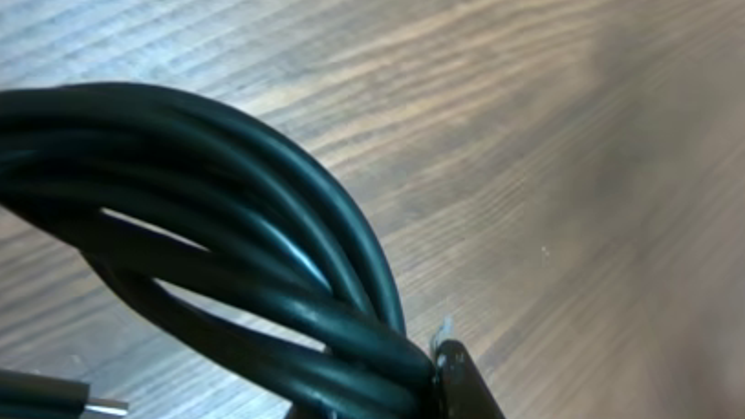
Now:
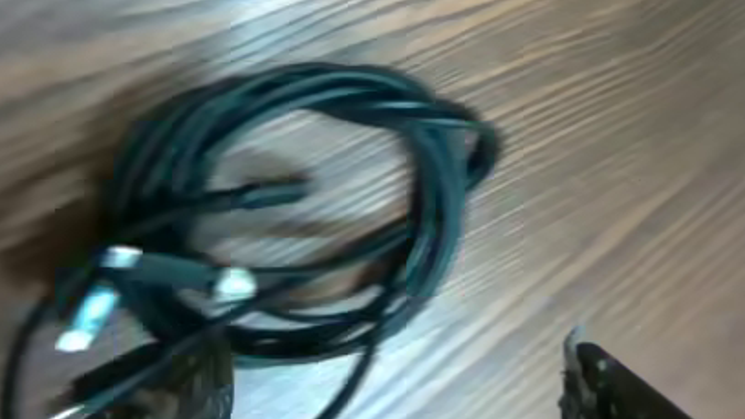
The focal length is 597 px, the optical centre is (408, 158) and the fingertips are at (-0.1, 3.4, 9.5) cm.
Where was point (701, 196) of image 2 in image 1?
[551, 311]
